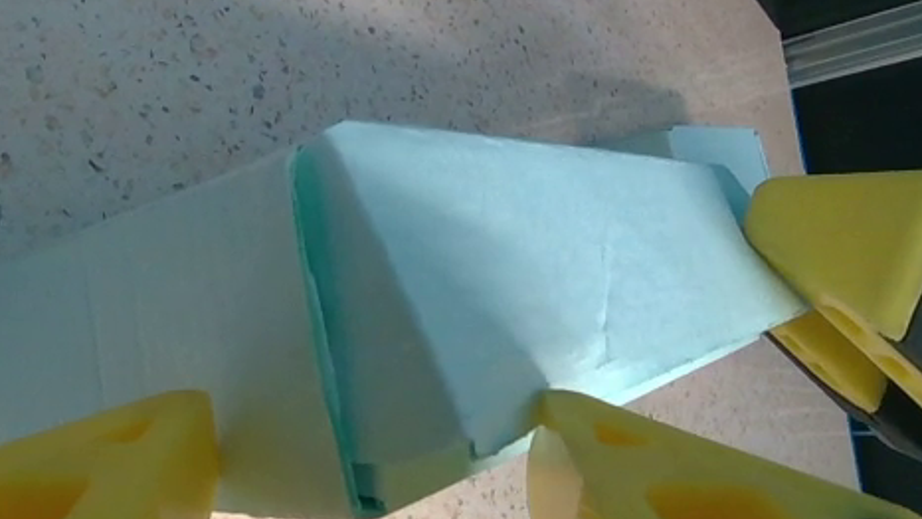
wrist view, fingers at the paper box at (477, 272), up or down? up
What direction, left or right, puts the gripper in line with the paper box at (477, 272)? right
